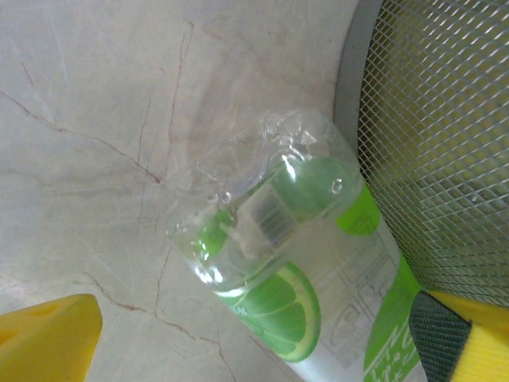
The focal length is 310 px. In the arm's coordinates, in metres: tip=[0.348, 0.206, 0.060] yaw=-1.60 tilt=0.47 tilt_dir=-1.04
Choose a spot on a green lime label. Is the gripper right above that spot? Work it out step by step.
Green lime label: at (280, 309)
Going straight down, the gripper lands at: (255, 310)
Offset right in the picture ~ 0.004 m
Offset up in the picture ~ 0.004 m
Picture right, in the arm's axes = (cos(yaw), sin(yaw)) = (cos(-1.60), sin(-1.60)) = (-0.029, -1.000)
Picture up, in the arm's axes = (-sin(yaw), cos(yaw)) = (1.000, -0.029)
Move = offset right * picture right + offset up * picture up = 0.004 * (-0.029, -1.000) + 0.004 * (1.000, -0.029) = (0.004, -0.004) m
Target = tip + move = (0.348, 0.206) + (0.004, -0.004) = (0.352, 0.202) m
Distance to move = sqrt(0.004**2 + (-0.004)**2) = 0.006 m
Lined up (within 0.02 m)? 0.006 < 0.02, so yes
